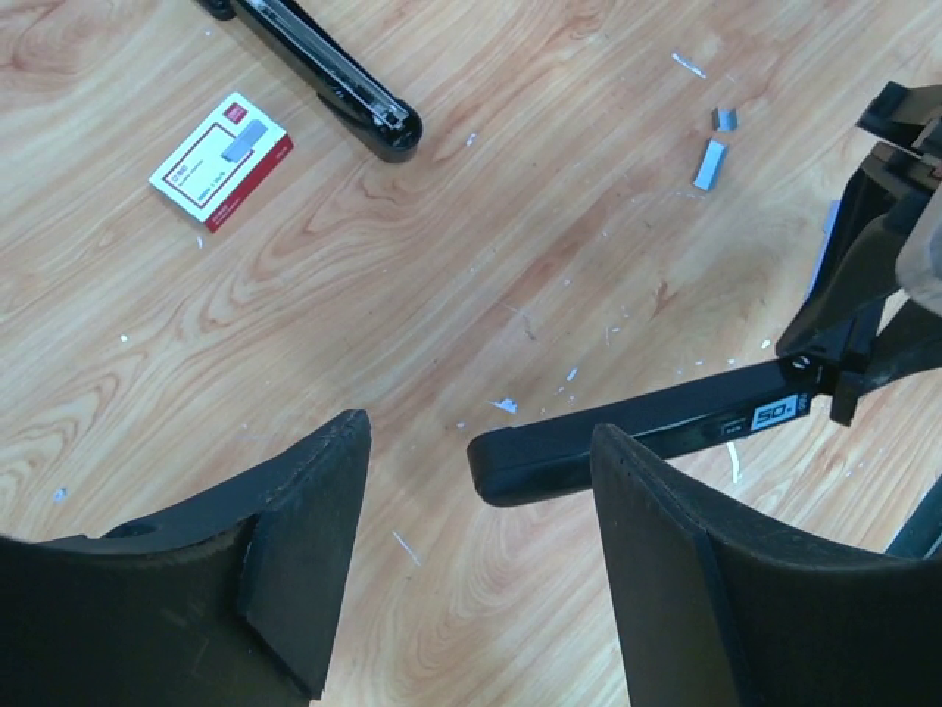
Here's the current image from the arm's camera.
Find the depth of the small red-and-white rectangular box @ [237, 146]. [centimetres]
About 30.8cm.
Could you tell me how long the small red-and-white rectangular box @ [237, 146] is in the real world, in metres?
It comes to about 0.067m.
